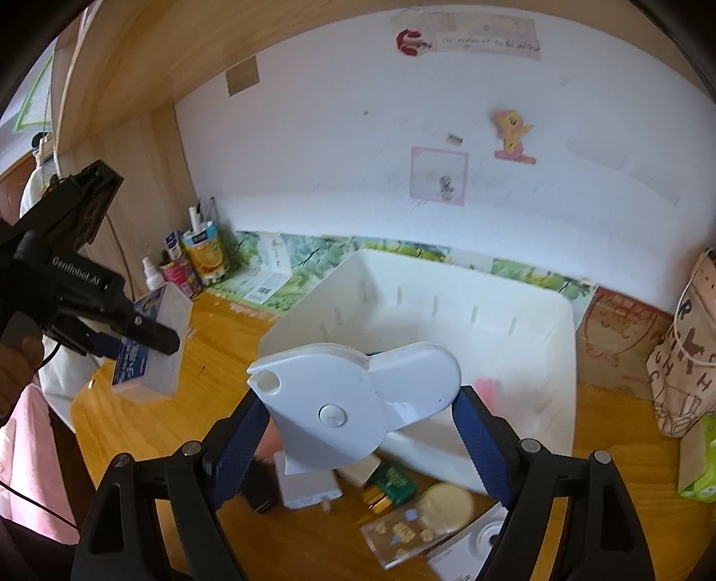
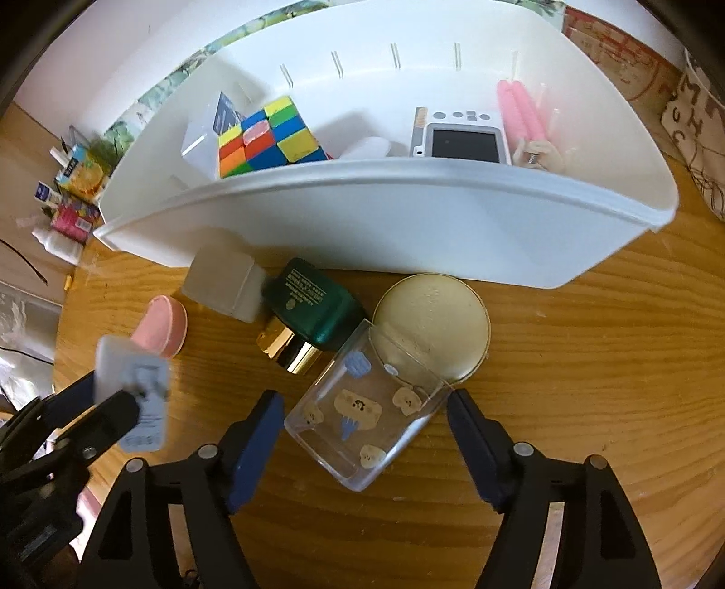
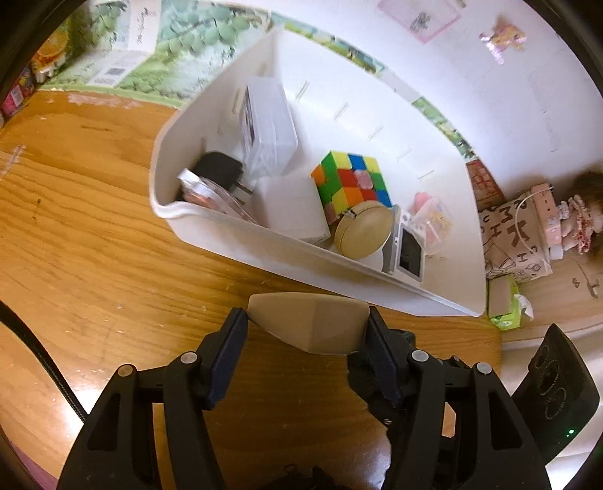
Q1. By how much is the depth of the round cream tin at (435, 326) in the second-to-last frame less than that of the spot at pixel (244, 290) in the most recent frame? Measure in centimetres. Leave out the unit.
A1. 6.2

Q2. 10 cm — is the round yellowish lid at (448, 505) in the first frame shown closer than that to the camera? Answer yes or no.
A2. no

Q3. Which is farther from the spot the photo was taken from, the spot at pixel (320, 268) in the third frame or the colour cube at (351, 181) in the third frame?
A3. colour cube at (351, 181) in the third frame

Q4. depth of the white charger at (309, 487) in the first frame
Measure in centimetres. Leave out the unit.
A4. 21.1

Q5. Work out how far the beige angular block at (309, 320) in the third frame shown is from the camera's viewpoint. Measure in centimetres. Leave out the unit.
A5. 9.7

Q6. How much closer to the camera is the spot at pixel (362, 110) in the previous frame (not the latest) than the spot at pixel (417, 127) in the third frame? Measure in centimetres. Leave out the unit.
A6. 7.0

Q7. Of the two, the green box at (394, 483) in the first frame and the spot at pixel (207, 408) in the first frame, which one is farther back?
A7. spot at pixel (207, 408) in the first frame

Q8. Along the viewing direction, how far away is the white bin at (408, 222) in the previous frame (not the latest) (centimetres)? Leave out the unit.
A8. 8.4

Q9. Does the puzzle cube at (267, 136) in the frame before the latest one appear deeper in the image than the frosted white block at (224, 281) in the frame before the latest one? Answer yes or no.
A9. yes

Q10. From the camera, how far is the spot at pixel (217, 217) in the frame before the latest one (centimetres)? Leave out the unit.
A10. 9.4

